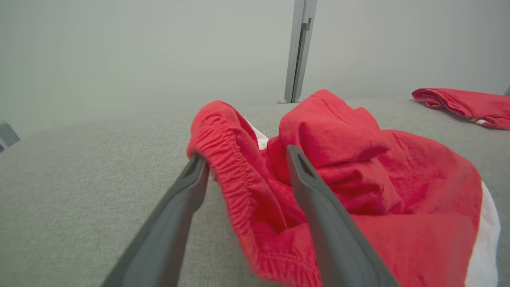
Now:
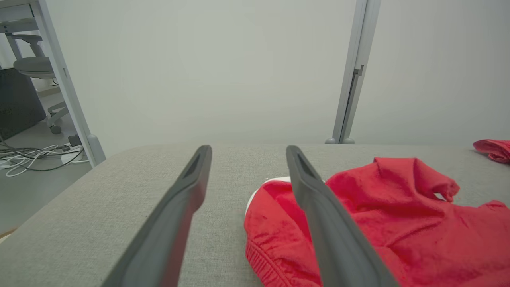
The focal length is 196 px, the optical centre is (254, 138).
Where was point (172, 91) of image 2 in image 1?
[91, 56]
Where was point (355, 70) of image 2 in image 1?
[303, 24]
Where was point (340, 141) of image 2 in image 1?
[292, 102]
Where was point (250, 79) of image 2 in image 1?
[188, 37]
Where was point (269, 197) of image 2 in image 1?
hidden
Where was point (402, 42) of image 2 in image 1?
out of view
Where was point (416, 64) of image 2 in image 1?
[362, 17]
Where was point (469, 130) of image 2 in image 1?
[407, 84]
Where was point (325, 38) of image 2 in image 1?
out of view
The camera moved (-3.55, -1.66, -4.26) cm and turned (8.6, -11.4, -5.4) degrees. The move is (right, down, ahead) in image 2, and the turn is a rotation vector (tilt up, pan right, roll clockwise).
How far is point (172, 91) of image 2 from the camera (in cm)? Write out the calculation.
Same point in image 1: (91, 56)
Lens distortion: too large to triangulate
Depth by eye ≈ 71.0 cm
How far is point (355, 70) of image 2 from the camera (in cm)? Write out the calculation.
Same point in image 1: (303, 24)
Lens distortion: small
Corrected for the turn = (303, 24) rotated by (-8.6, 11.4, 5.4) degrees = (351, 60)
Shift in y = 60 - 70 = -10 px
Pixels from centre = 60 - 138 = -78 px
Depth = (focal length · move down - pixels from centre · move ahead) / shift = (196 · (-1.66) - (-78) · (-4.26)) / (-10) = (-325.36 - 332.28) / (-10) = -657.64 / (-10) = 65.8 cm
